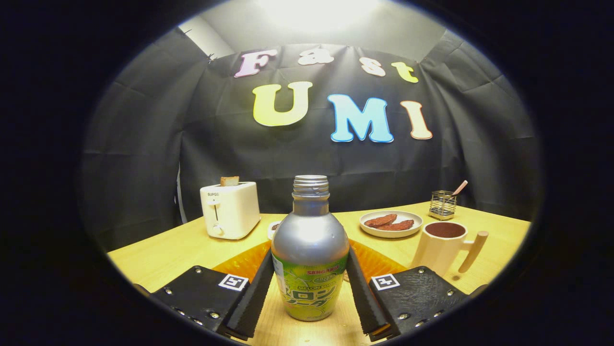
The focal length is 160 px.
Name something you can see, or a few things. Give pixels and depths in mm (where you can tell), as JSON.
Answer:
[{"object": "white plate", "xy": [391, 234], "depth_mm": 358}, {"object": "wooden table", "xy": [163, 254]}, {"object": "orange coaster", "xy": [242, 264], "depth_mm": 93}, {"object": "wire holder", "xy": [442, 205]}, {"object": "silver bottle", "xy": [310, 240], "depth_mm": 99}, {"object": "white toaster", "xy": [230, 210], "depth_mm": 355}]

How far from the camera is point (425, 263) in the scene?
139 millimetres

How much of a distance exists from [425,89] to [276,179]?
1278 mm

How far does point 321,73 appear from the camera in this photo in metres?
0.707

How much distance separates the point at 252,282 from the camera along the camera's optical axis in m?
0.070

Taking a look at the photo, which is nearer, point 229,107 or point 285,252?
point 285,252

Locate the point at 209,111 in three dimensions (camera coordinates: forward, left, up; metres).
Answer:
(0.673, 0.581, 0.438)

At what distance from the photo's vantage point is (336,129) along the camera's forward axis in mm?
695

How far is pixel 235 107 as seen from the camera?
0.681 m

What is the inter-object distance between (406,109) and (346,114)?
40.8cm

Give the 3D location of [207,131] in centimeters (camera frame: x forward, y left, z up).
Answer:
(67.4, 55.6, 29.0)

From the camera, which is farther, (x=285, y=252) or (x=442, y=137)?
(x=442, y=137)

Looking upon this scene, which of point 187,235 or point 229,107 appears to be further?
point 229,107

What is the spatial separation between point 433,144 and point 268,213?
102.8 cm

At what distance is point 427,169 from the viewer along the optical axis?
0.716 m

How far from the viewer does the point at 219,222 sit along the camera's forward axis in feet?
1.148

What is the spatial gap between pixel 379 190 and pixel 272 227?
0.519m

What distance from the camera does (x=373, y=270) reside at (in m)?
0.084
